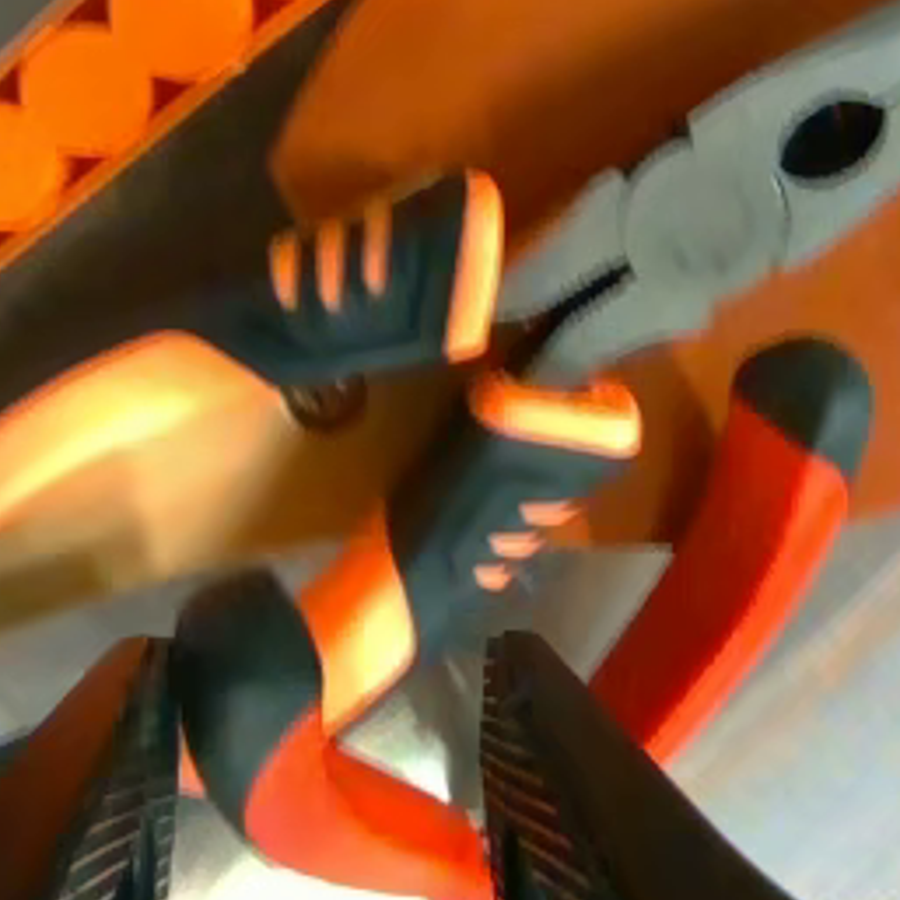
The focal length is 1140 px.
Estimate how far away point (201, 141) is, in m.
0.142
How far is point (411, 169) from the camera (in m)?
0.128
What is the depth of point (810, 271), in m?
0.130
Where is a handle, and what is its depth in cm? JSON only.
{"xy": [751, 544], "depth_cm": 12.4}
